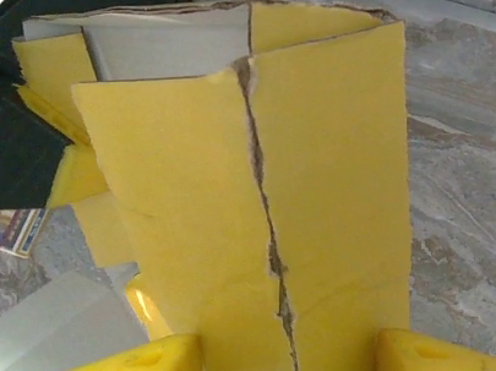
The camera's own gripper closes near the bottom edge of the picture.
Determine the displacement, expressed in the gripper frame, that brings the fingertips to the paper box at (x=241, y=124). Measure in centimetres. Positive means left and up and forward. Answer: (+0.7, +5.0, -0.7)
